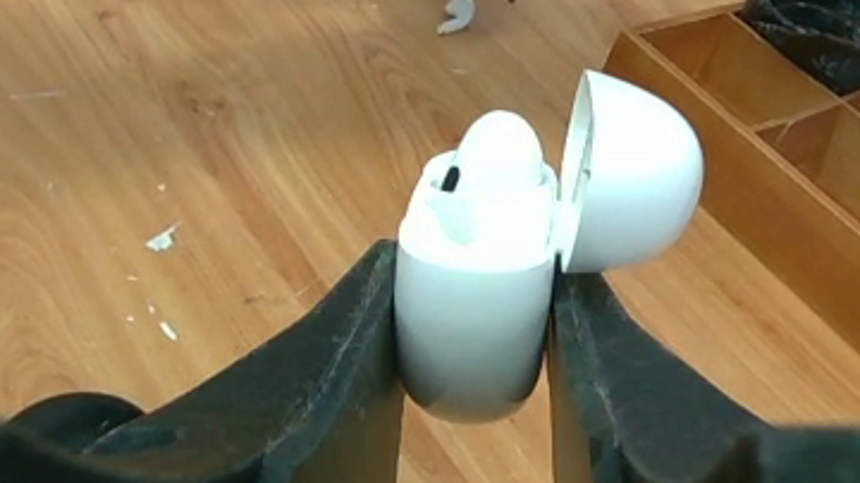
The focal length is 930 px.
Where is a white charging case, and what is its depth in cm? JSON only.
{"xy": [486, 245], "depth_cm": 11.8}
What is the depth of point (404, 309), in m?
0.118
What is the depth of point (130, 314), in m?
0.318
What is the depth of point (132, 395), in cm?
29.6
